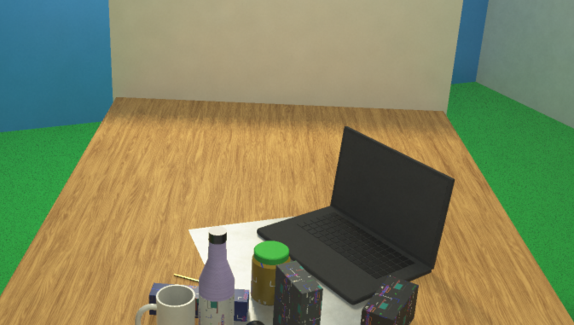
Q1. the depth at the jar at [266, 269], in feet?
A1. approximately 4.5 feet

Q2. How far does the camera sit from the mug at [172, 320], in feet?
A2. approximately 4.0 feet

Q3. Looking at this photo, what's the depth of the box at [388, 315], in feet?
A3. approximately 4.2 feet

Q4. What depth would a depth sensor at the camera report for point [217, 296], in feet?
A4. approximately 4.0 feet

